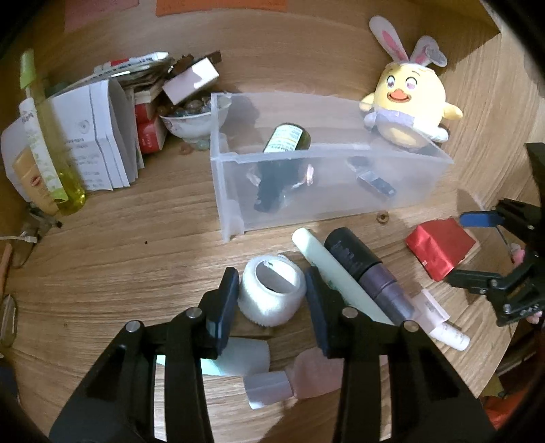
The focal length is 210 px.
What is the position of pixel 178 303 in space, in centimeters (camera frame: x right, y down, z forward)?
(-6.5, 5.8, 12.8)

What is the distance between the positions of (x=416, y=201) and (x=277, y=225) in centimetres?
17.9

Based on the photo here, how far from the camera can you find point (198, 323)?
70 millimetres

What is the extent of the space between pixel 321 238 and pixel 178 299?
124 mm

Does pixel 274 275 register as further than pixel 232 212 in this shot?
No

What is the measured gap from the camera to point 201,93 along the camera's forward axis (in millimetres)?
244

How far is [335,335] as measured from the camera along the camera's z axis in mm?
66

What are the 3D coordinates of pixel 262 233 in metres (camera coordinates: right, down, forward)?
(-0.008, 0.011, 0.176)

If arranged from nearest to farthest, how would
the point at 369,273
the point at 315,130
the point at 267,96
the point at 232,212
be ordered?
the point at 369,273
the point at 232,212
the point at 267,96
the point at 315,130

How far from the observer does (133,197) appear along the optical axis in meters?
0.195

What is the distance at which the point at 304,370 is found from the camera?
9.0 cm

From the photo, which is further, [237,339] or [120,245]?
[120,245]

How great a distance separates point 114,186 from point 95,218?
0.047 metres

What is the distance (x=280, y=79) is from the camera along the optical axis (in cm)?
30.8

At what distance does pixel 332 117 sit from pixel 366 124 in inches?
2.64

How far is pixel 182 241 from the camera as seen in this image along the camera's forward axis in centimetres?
16.3

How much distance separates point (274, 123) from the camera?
257 millimetres
